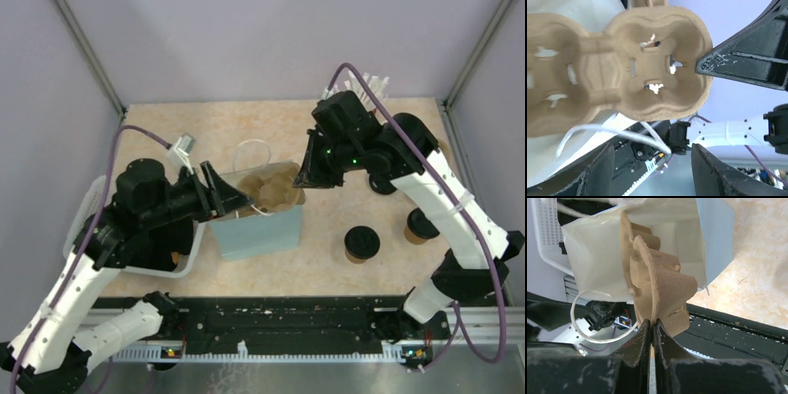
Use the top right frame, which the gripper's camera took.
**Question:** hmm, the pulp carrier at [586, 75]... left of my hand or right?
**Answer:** left

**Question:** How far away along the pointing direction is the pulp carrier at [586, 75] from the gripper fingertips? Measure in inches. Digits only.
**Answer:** 2.9

